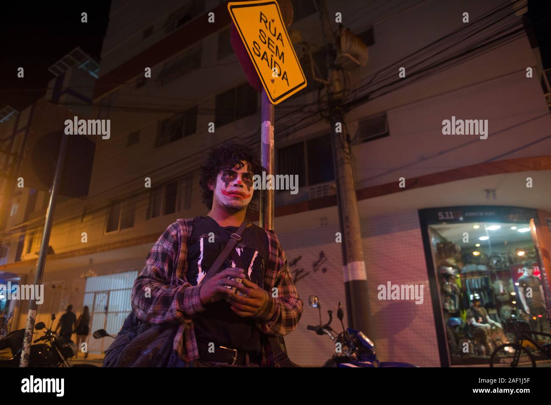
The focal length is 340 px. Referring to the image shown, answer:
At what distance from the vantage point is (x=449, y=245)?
862 centimetres

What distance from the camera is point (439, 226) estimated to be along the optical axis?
8.46 m

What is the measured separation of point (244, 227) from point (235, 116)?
36.6 feet

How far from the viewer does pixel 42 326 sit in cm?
512

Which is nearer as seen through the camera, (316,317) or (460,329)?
(460,329)

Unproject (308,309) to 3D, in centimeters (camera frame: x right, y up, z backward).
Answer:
(96, -308, -973)

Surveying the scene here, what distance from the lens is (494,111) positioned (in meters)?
7.69

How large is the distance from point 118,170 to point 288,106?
344 inches

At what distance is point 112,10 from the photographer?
19641mm

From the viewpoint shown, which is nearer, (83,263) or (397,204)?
(397,204)

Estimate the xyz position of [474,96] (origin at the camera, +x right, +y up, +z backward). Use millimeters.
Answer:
(4709, 2507, -8008)

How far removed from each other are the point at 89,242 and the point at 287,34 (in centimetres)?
1510

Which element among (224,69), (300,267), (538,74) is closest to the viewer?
(538,74)

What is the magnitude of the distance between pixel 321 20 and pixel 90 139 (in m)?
7.08

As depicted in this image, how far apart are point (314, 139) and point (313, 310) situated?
16.9ft

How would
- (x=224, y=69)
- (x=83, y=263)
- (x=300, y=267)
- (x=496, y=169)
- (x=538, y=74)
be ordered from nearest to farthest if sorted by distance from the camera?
(x=496, y=169), (x=538, y=74), (x=300, y=267), (x=224, y=69), (x=83, y=263)

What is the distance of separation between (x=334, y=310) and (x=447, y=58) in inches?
279

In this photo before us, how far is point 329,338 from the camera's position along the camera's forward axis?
9070 millimetres

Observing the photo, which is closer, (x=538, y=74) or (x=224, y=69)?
(x=538, y=74)

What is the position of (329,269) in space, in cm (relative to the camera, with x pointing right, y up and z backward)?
(152, -188, -952)

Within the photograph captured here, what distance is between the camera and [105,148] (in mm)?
16719

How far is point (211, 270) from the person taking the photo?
5.01 feet

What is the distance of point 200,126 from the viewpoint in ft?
44.0
